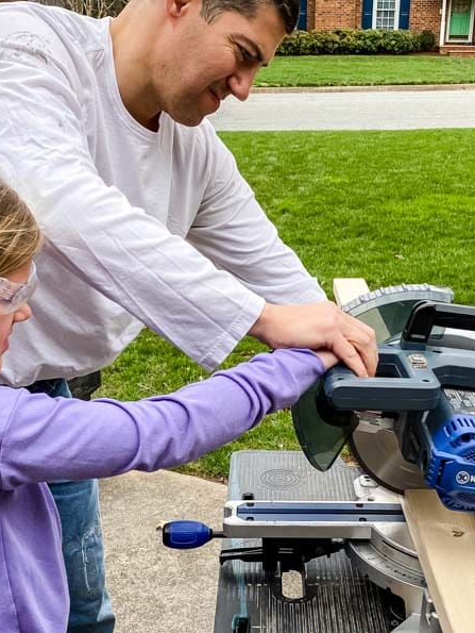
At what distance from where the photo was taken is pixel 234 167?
1.99 meters

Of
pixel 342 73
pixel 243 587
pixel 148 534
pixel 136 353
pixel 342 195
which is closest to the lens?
pixel 243 587

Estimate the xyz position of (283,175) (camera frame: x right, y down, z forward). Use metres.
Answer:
(0.45, -1.37, 8.58)

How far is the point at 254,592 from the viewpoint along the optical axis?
5.76 ft

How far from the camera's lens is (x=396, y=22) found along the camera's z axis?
26.5m

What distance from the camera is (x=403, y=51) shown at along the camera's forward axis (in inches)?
944

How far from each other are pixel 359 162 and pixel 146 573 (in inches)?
266

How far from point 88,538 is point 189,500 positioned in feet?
4.88

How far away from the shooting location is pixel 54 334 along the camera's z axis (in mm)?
1635

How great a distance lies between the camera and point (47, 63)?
149 cm

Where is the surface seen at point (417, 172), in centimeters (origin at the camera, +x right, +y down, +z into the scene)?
(173, -137, 838)

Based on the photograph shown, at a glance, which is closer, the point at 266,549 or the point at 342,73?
the point at 266,549

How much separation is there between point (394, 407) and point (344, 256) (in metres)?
4.77

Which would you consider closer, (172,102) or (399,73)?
(172,102)

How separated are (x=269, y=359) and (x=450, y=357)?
1.07 ft

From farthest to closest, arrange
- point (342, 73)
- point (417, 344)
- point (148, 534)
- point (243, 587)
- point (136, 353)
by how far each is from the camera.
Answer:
1. point (342, 73)
2. point (136, 353)
3. point (148, 534)
4. point (243, 587)
5. point (417, 344)

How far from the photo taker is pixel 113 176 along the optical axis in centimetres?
168

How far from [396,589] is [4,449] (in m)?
0.89

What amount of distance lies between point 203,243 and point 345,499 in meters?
0.69

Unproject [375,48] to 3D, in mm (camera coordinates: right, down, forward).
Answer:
(3703, -7085, 23702)

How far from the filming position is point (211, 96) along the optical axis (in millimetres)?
1614

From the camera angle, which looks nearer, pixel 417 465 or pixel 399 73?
pixel 417 465

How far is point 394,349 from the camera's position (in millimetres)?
1439
